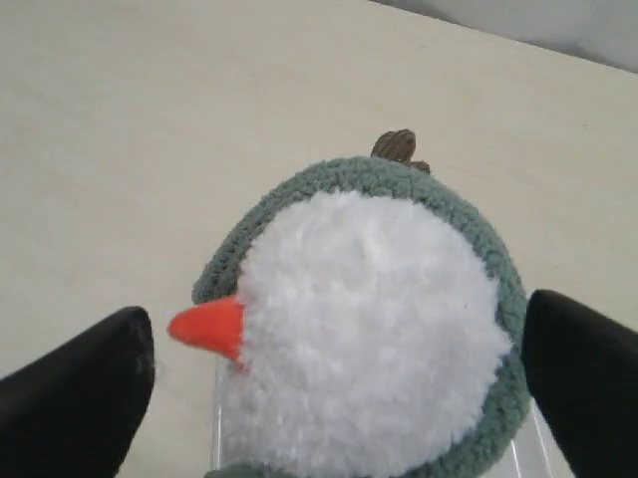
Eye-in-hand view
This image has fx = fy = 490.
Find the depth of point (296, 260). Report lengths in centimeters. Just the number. 16
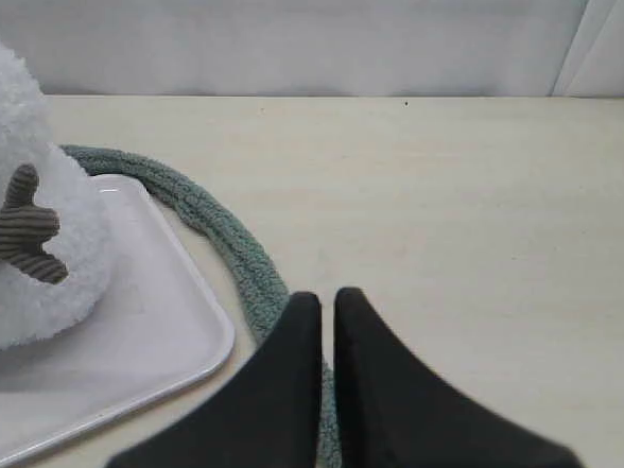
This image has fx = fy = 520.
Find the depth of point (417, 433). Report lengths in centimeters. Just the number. 6
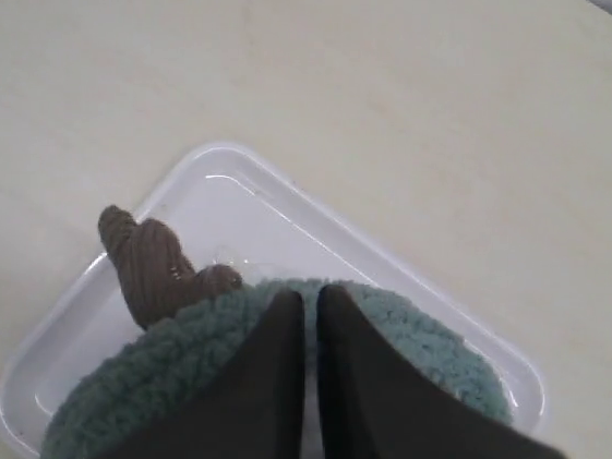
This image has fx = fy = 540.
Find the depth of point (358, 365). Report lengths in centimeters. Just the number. 8
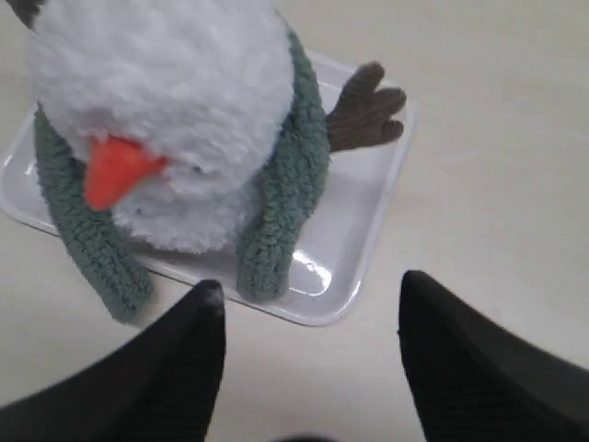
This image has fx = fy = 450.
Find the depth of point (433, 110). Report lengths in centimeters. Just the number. 26
